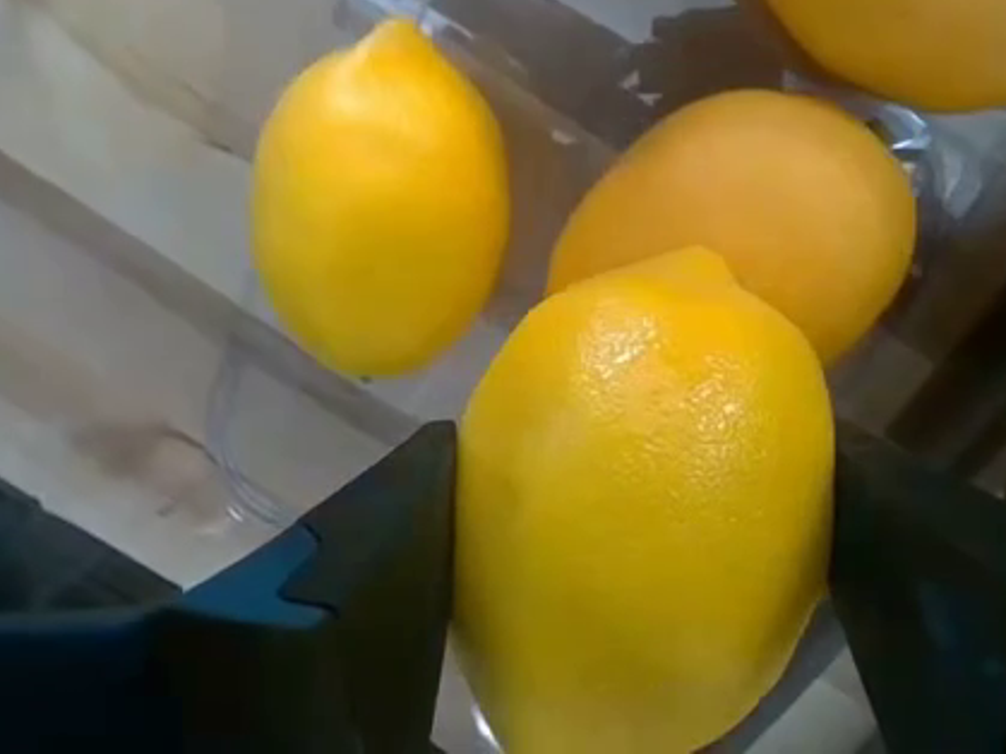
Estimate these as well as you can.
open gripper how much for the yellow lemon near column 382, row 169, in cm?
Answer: Maybe 5.6 cm.
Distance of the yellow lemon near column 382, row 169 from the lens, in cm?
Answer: It's 14.1 cm away.
